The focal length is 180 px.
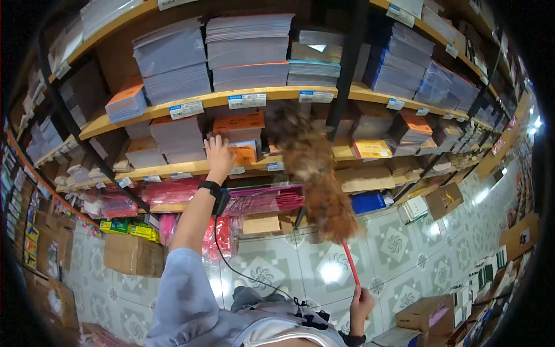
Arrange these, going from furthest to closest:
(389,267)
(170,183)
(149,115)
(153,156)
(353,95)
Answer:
(389,267) → (170,183) → (153,156) → (353,95) → (149,115)

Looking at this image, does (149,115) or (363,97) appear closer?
(149,115)

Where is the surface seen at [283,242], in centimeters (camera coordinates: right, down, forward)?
(8.5, 55.8, 134.8)

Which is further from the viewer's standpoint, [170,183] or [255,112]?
[170,183]

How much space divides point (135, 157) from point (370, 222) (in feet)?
5.536

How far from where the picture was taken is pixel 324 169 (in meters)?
0.428

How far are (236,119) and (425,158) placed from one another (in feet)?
4.035

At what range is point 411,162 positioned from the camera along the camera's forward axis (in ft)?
2.951

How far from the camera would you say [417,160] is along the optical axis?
901 millimetres

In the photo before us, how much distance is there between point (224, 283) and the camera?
111.7cm

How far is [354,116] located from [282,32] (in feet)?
1.487

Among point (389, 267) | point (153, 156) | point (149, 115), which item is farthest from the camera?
point (389, 267)

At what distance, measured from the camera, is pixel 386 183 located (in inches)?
36.13

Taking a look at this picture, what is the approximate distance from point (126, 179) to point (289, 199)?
775mm

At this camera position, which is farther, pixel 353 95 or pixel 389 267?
pixel 389 267

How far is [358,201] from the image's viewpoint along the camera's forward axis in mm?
993

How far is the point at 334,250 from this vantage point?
1297mm

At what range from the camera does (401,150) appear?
0.624 m

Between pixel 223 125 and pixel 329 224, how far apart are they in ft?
1.377

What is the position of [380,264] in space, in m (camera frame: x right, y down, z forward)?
(0.930, 0.799, 1.193)

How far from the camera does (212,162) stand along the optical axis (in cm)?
46.0

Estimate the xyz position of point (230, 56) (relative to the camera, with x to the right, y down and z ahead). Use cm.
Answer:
(-9.2, -25.3, 32.2)

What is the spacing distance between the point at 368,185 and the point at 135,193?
1306 mm
